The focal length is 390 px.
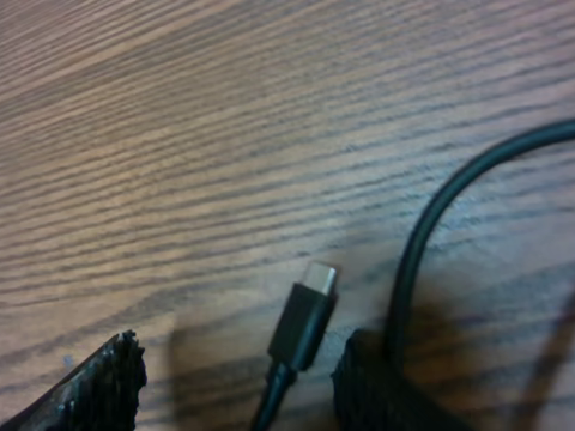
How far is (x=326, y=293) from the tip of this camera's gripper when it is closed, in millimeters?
27

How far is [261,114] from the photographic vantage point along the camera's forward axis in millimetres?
126

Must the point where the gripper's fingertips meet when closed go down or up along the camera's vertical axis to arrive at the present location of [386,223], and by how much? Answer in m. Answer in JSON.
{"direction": "up", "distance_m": 0.032}

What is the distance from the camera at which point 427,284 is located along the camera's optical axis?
103mm

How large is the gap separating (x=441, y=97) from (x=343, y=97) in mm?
27

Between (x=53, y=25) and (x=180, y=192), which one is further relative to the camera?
(x=53, y=25)

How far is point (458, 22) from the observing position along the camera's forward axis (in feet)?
0.382

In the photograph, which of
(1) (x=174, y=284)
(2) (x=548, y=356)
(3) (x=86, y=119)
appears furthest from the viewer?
(3) (x=86, y=119)

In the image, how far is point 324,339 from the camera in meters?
0.106

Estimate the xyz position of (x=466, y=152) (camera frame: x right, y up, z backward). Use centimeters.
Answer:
(4.7, 1.7, -10.8)

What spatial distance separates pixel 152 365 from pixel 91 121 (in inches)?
3.71

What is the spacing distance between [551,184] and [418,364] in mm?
55

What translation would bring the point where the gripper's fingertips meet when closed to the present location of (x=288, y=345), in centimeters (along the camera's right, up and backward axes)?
(1.0, 0.1, -0.7)

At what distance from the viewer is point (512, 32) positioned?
11.2cm

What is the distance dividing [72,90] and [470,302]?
0.523 ft

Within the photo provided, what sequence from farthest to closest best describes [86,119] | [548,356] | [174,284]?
[86,119] > [174,284] > [548,356]

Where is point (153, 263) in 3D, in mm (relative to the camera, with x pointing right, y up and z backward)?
(-44, -16, -123)

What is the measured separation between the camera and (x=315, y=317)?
0.101m

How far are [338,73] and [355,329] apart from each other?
7.6cm

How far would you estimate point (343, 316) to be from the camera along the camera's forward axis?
4.17 inches

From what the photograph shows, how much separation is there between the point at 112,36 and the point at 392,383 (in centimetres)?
15.8

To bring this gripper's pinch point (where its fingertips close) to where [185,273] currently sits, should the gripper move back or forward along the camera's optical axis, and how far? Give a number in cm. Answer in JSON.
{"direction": "forward", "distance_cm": 2.6}

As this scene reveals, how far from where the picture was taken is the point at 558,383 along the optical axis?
3.65 inches

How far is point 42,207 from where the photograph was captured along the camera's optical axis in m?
0.141

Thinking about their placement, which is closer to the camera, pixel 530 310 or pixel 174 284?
pixel 530 310

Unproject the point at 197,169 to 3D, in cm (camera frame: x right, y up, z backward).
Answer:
(-3.0, 1.5, -12.7)
